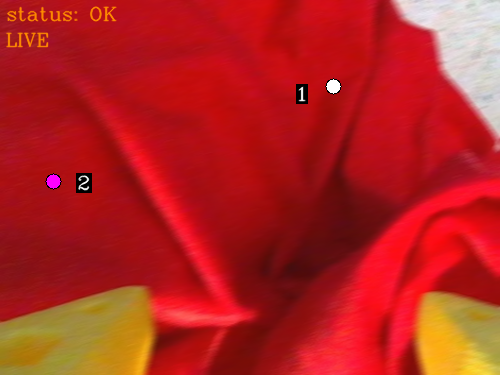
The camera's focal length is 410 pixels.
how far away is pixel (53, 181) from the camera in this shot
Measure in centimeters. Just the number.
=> 13.4
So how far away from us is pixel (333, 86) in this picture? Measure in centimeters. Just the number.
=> 21.4
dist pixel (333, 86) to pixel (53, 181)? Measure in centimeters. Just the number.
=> 14.2
